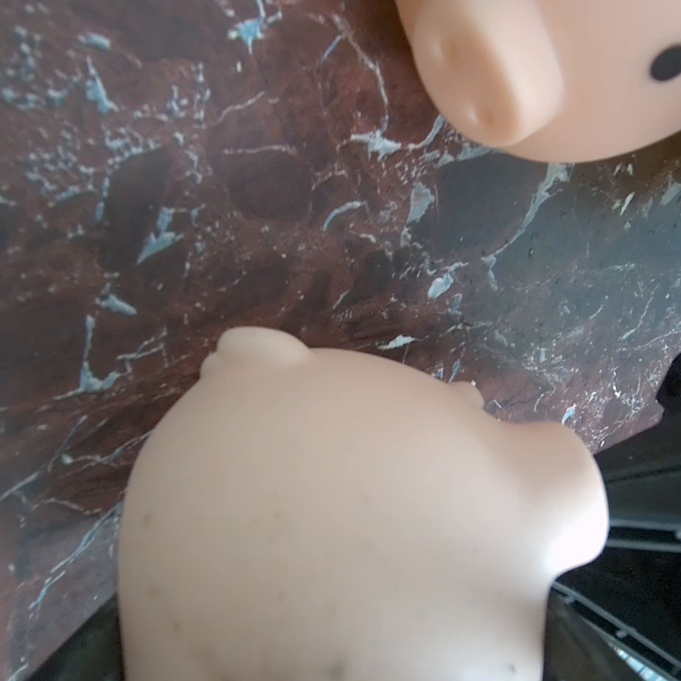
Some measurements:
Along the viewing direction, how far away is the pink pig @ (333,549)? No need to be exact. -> approximately 0.07 metres
